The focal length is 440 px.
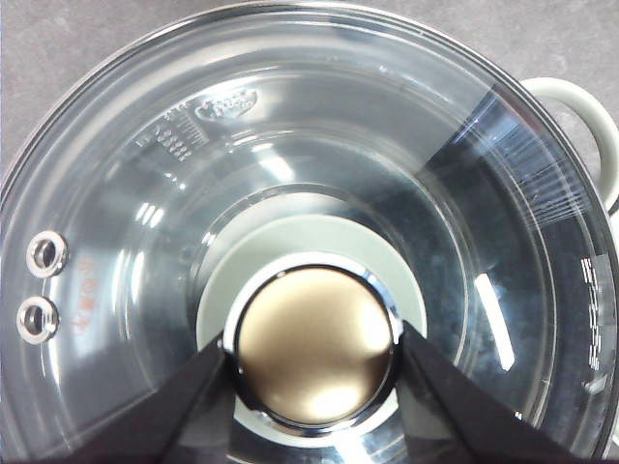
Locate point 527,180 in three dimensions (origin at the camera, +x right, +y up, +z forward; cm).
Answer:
(8.5, 2.1, 18.3)

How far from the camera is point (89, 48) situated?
1.013 ft

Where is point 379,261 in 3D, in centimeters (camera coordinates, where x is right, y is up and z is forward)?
(1.9, -1.0, 14.2)

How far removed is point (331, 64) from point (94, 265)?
0.130m

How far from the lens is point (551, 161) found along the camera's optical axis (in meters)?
0.176

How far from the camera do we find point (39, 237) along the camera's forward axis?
166 mm

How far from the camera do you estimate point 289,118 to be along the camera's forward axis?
0.664 ft

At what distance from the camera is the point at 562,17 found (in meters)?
0.320

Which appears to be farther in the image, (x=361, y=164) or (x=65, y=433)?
(x=361, y=164)

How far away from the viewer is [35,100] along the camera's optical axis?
306mm

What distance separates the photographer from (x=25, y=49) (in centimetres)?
30.8

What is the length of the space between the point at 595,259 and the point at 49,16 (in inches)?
14.45

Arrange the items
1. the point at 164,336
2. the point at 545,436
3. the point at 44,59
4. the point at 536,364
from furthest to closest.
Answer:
the point at 44,59, the point at 164,336, the point at 536,364, the point at 545,436

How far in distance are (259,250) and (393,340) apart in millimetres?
49

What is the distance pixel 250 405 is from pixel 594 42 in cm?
35.2

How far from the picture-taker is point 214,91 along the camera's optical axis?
0.182 m

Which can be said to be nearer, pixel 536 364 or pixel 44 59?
pixel 536 364

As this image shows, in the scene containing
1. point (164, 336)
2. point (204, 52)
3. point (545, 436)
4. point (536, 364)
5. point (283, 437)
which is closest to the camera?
point (545, 436)

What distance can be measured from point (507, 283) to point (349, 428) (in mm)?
138

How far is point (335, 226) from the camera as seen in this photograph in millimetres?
145

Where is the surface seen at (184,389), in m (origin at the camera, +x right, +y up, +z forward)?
(-0.029, -0.033, 0.092)

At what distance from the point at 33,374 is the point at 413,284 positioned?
147mm

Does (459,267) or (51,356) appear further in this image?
(459,267)
